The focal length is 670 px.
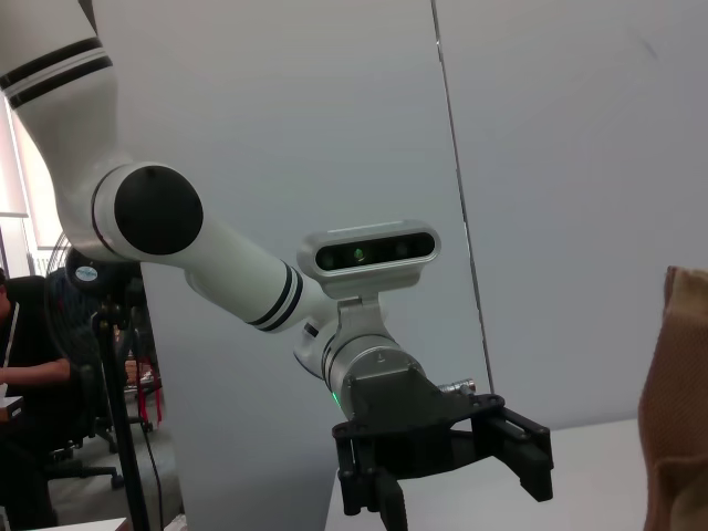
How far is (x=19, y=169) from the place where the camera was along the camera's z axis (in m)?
3.950

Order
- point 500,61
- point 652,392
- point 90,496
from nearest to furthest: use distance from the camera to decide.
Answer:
point 652,392
point 500,61
point 90,496

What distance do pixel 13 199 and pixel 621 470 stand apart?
398.7 centimetres

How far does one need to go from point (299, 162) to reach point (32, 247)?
3667 mm

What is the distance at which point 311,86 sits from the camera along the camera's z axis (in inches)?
31.38

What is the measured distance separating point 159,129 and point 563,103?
1.574 ft

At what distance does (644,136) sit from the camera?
797 millimetres

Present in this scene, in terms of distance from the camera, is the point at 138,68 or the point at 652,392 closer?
the point at 652,392

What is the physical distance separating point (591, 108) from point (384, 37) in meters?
0.258

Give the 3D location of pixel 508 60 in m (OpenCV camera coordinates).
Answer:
(0.173, -0.244, 0.795)

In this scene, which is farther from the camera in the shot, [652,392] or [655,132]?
[655,132]

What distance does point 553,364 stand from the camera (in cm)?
81.0

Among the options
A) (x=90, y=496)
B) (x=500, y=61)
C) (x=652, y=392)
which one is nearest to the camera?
(x=652, y=392)

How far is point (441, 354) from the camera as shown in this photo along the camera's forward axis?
2.665 ft

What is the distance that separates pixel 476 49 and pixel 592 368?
405 mm

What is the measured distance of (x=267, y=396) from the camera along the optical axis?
81.8cm

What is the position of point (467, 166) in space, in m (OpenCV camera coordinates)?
(0.126, -0.120, 0.800)

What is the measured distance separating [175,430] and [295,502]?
0.564 feet

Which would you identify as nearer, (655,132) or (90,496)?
(655,132)

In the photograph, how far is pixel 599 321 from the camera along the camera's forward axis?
0.807m

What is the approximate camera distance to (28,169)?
13.033 ft

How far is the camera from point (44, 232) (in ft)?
13.088

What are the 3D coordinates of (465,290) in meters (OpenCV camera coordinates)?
(0.125, 0.028, 0.808)
